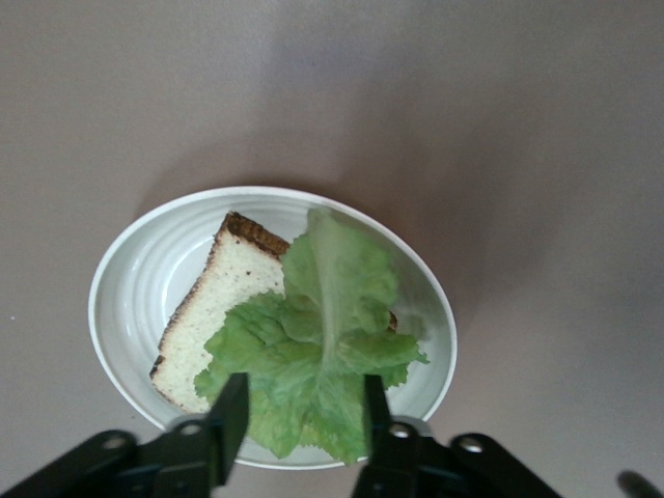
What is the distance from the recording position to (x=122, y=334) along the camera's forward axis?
229 mm

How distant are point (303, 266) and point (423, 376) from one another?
112 mm

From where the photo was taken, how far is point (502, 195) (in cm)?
19.5

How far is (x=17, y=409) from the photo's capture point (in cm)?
29.7

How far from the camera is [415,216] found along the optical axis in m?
0.203

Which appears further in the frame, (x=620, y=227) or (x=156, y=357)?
(x=156, y=357)

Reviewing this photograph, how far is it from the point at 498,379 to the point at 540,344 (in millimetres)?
35

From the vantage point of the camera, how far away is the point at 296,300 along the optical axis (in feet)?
0.582

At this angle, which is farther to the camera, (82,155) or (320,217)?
(82,155)

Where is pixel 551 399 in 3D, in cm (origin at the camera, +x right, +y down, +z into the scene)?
(14.1, 9.7, 26.0)

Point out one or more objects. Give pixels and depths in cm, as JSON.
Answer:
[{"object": "slice", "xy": [213, 311], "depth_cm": 21.7}]

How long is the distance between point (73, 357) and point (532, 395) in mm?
306

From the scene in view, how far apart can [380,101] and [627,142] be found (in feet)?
0.372

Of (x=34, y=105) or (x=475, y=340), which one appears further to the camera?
(x=475, y=340)

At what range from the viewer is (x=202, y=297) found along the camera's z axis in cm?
21.3

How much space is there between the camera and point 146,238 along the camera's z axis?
195mm

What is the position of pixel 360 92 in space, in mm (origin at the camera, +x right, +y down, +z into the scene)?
(11, -70, 177)

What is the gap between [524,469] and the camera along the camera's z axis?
3.87 inches
